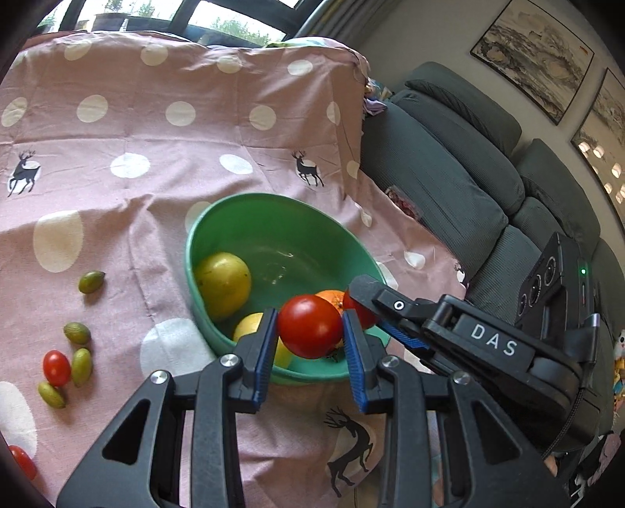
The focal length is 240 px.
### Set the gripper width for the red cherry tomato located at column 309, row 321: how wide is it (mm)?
around 33 millimeters

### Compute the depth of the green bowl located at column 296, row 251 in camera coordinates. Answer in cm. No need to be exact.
around 30 centimeters

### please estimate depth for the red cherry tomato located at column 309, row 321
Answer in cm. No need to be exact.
around 11 centimeters

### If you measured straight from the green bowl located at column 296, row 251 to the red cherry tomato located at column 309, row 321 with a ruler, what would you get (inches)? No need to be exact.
around 8 inches

